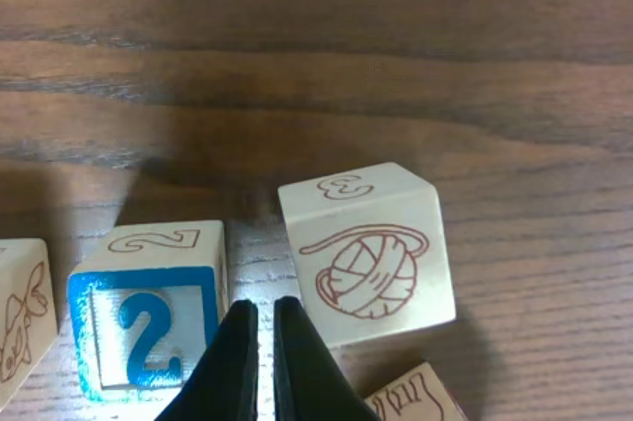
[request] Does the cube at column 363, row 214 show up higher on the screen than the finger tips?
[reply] Yes.
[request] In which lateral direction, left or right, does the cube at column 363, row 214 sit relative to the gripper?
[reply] Looks like right.
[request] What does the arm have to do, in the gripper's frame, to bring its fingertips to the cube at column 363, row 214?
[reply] It's 0.8 inches to the right, 1.0 inches up and 0.2 inches forward.
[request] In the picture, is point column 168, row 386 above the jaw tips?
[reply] No.
